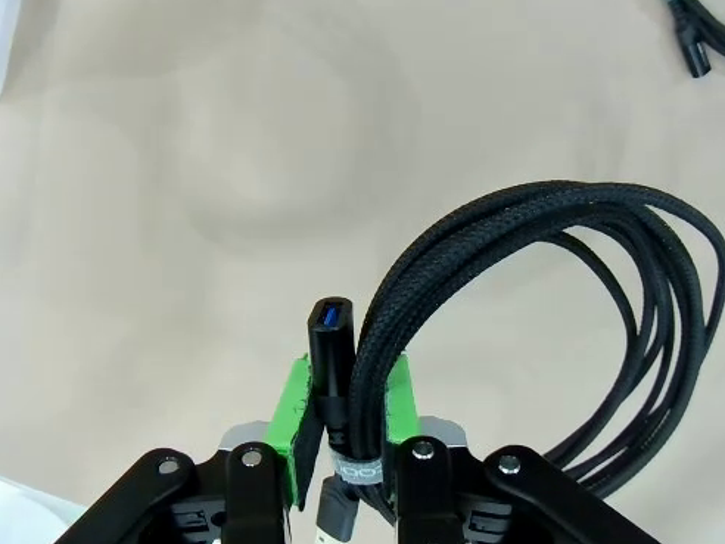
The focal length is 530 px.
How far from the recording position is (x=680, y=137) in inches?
10.88

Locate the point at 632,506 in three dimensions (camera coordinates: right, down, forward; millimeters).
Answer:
(212, 184, 353)

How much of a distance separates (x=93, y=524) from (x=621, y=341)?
31.4 cm

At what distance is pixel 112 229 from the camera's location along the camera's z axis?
0.282 meters

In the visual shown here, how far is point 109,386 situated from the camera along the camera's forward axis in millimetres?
310

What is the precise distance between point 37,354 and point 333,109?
24.5cm

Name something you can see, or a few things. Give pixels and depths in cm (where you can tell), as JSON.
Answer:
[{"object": "coiled cable", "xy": [572, 317]}, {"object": "blue-tipped plug", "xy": [329, 339], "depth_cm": 13.1}]

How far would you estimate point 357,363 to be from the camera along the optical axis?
13.2cm

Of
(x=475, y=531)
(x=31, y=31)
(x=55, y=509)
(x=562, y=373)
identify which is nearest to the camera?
(x=475, y=531)

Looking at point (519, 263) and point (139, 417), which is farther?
point (139, 417)

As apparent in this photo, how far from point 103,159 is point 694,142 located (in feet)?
1.149

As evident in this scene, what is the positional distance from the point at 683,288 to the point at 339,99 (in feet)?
0.627

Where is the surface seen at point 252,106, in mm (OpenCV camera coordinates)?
(-57, -86, 267)

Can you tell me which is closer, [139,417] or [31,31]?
[31,31]

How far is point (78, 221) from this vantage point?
28.0cm

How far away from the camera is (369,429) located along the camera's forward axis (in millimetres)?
137

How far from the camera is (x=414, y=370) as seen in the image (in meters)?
0.312

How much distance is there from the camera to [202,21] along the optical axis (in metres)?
0.253
